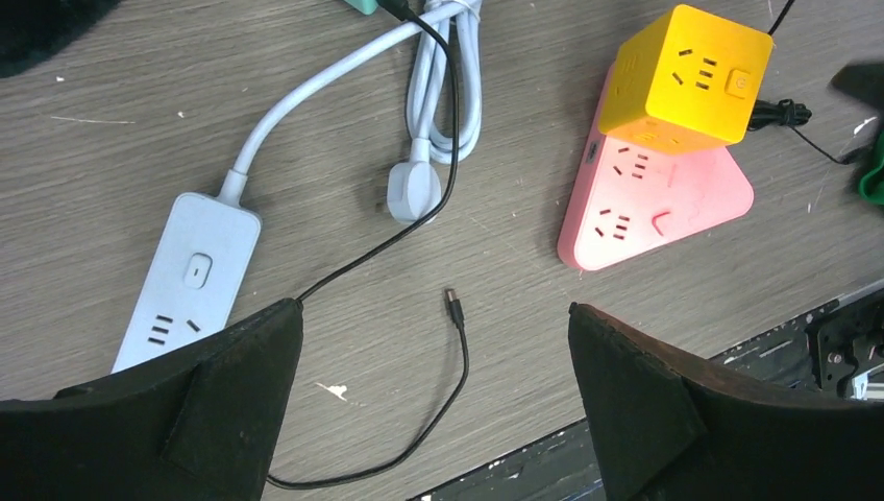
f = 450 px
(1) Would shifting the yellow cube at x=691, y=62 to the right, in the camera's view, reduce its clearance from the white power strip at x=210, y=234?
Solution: No.
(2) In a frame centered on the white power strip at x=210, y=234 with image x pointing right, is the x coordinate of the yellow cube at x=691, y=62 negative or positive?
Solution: Positive.
